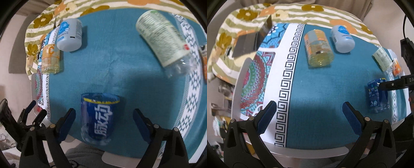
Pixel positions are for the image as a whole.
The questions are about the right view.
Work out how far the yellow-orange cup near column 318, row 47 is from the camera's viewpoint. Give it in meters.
0.15 meters.
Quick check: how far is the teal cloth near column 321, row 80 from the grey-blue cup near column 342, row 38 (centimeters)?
12 centimeters.
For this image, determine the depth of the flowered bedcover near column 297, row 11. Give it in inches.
24 inches.
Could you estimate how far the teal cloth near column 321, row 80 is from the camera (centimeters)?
19 centimeters.
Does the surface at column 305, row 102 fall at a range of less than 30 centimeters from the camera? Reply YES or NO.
YES.
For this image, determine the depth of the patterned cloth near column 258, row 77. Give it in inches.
7 inches.
